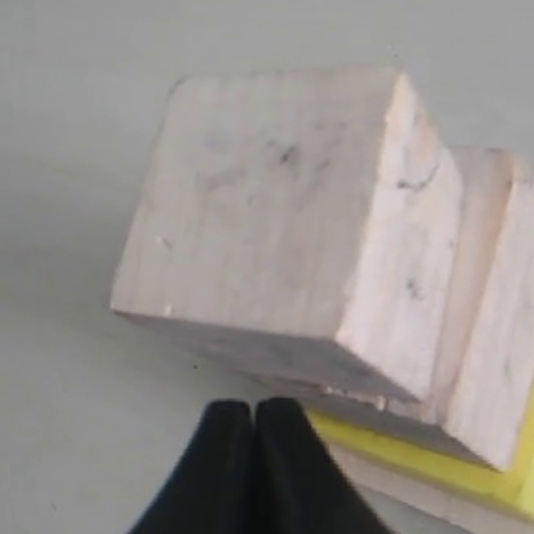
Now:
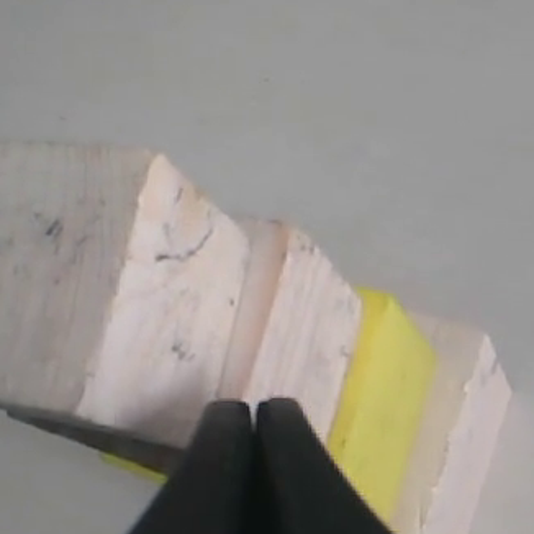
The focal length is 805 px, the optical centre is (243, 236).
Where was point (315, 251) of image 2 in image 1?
[533, 185]
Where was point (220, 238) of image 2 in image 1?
[443, 172]
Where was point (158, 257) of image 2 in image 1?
[399, 184]
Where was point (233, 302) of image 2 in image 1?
[453, 241]
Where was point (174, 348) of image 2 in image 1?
[409, 284]
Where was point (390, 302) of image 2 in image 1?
out of view
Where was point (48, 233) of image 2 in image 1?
[283, 160]
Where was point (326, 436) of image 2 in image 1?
[527, 392]
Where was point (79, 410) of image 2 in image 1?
[338, 335]
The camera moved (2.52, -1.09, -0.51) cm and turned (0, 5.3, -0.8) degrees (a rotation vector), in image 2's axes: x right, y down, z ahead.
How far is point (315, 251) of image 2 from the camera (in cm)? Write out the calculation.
Same point in image 1: (533, 185)
Lens distortion: small
With the camera's turn undone = (533, 185) rotated by (0, -5.3, 0.8) degrees = (452, 190)
Parallax in x = 452 - 315 = 137 px
Pixels from centre = 452 - 243 = 209 px
Depth = (focal length · move right - pixels from centre · move ahead) / parallax = (805 · 2.52 - 209 · (-0.51)) / 137 = (2028.6 - (-106.59)) / 137 = 2135.19 / 137 = 15.6 cm
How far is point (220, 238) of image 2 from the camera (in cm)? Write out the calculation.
Same point in image 1: (443, 172)
Lens distortion: small
With the camera's turn undone = (443, 172) rotated by (0, -5.3, 0.8) degrees = (366, 175)
Parallax in x = 366 - 220 = 146 px
Pixels from centre = 366 - 243 = 123 px
Depth = (focal length · move right - pixels from centre · move ahead) / parallax = (805 · 2.52 - 123 · (-0.51)) / 146 = (2028.6 - (-62.73)) / 146 = 2091.33 / 146 = 14.3 cm
